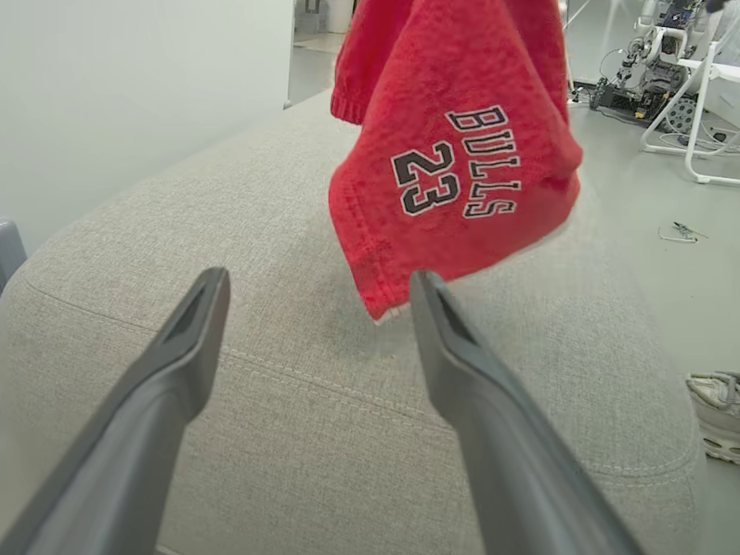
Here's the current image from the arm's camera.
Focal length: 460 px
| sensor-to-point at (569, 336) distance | 0.354 metres |
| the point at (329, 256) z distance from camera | 0.383 metres |
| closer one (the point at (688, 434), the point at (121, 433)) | the point at (121, 433) |
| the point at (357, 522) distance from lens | 0.297 metres |
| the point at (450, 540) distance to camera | 0.286 metres |
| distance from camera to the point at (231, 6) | 0.961 metres |
